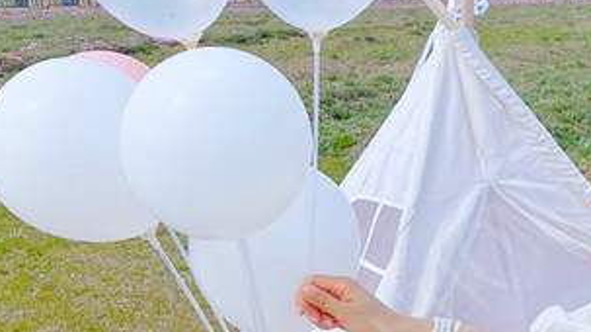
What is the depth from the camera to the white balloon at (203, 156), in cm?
161.9
